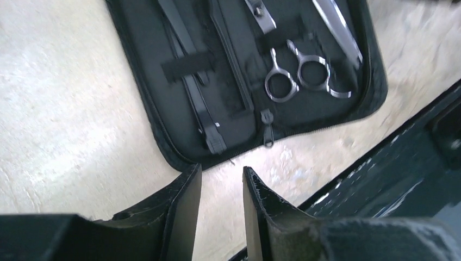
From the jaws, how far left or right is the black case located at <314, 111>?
Just about 7.4 cm right.
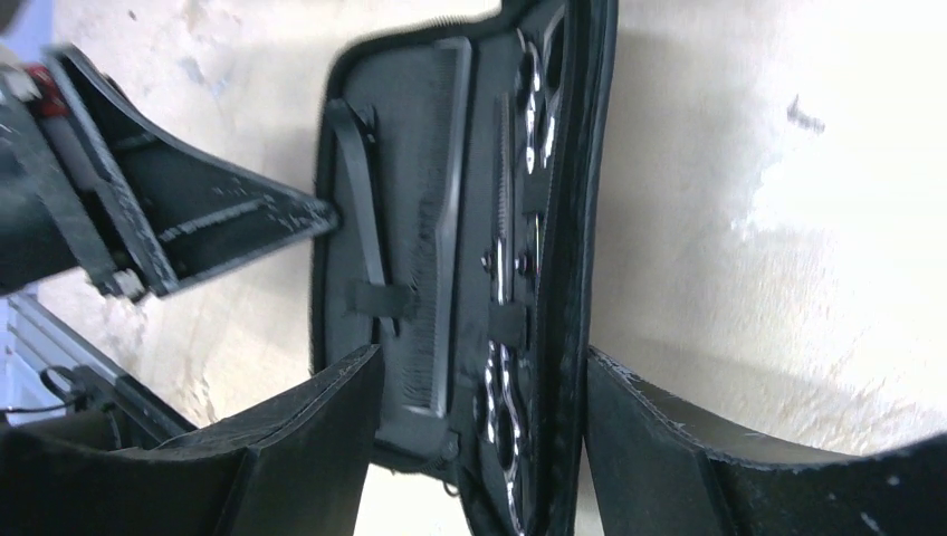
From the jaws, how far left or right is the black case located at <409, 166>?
Just about 3.3 cm left.
